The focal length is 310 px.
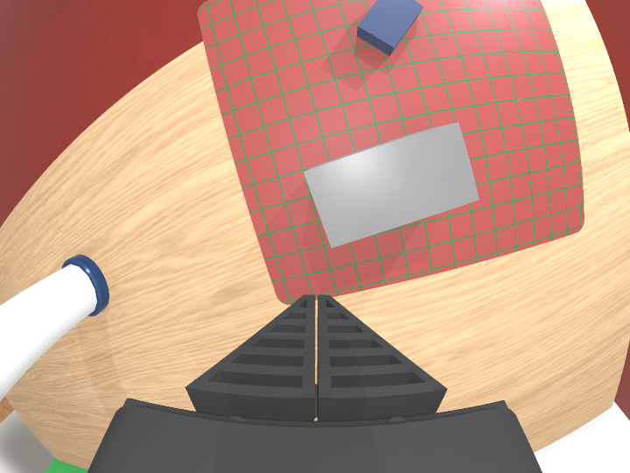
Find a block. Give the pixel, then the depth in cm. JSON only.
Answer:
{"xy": [392, 184], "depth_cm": 19.5}

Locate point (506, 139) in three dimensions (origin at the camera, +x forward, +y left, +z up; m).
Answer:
(0.255, -0.192, 0.097)

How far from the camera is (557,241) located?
276 mm

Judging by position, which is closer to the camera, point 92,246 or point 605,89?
point 605,89

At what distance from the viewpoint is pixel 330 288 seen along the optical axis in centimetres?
31.6

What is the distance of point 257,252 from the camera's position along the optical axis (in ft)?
1.03

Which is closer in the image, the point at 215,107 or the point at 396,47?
the point at 396,47

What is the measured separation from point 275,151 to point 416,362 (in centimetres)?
28.7

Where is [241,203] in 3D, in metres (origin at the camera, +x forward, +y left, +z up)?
(0.300, 0.074, 0.033)

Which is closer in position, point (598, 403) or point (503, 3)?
point (503, 3)

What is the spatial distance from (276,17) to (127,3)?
152.7cm

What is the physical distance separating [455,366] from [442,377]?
2.2 centimetres

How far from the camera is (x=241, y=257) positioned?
31.7 cm

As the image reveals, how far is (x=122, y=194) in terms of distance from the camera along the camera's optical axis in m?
0.31

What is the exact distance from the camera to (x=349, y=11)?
0.24 meters

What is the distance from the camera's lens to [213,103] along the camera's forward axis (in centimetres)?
27.5

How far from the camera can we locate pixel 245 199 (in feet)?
0.98

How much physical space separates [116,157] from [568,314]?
1.980ft
